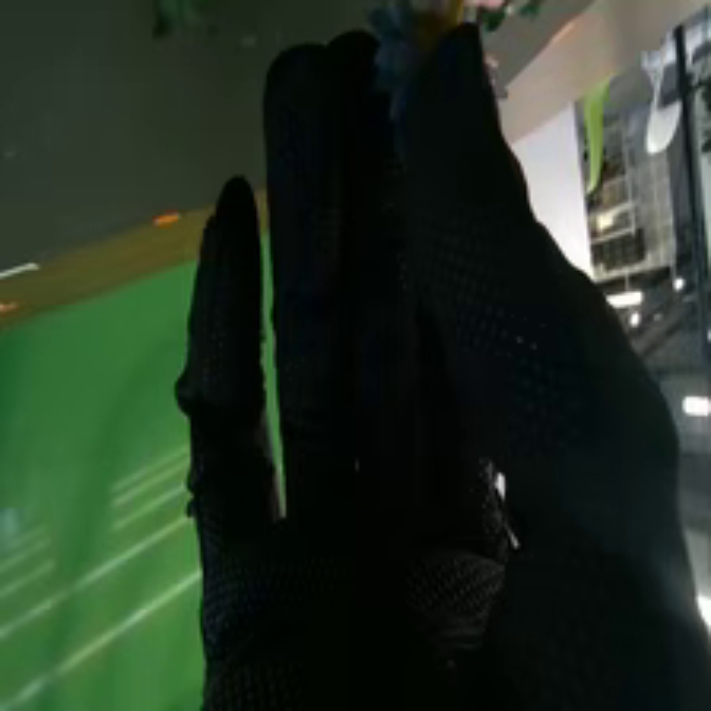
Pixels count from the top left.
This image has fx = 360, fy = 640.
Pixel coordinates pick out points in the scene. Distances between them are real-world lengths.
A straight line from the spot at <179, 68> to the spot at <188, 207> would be 5.3 inches long.
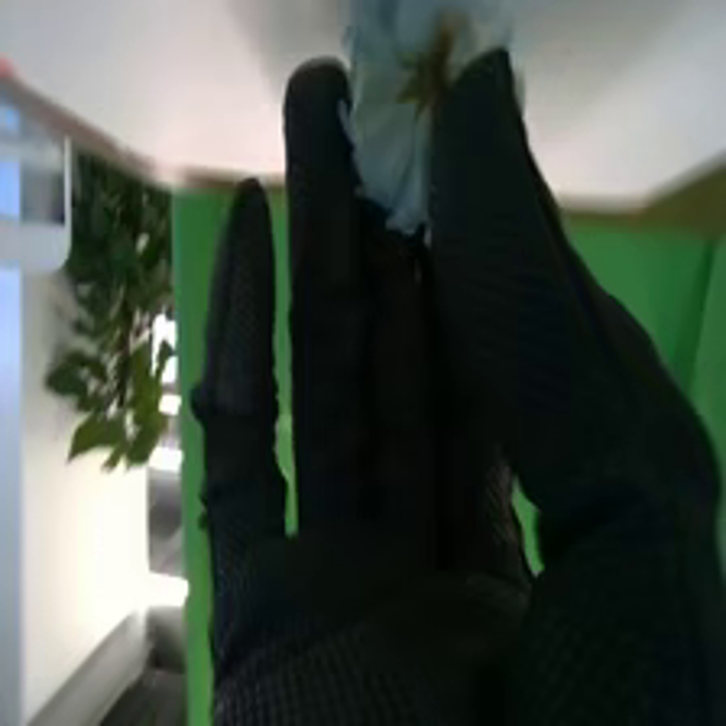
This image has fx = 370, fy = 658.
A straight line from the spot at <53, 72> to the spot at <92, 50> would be 1.1 inches long.
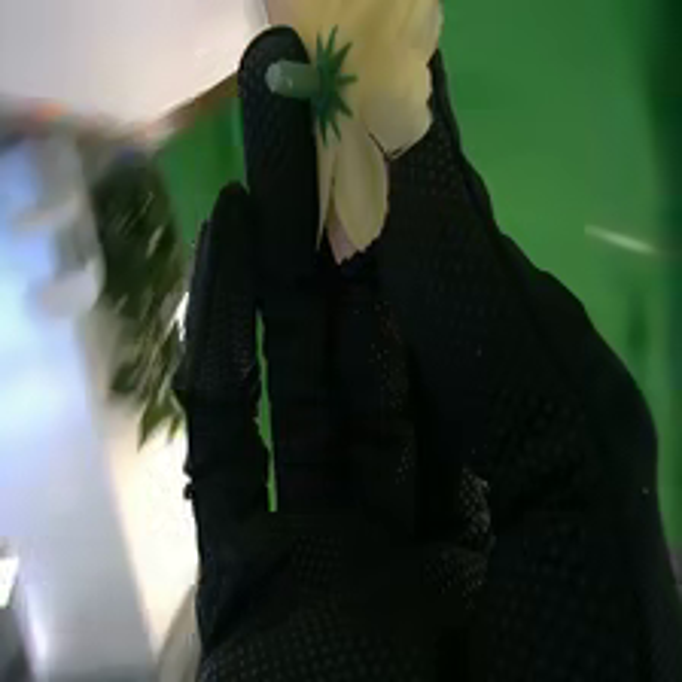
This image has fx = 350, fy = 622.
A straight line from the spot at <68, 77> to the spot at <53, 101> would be 0.9 inches long.
